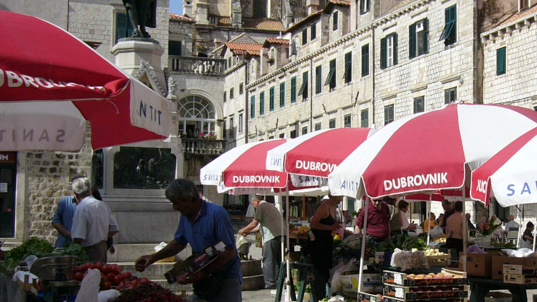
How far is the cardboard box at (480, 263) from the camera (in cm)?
853.1
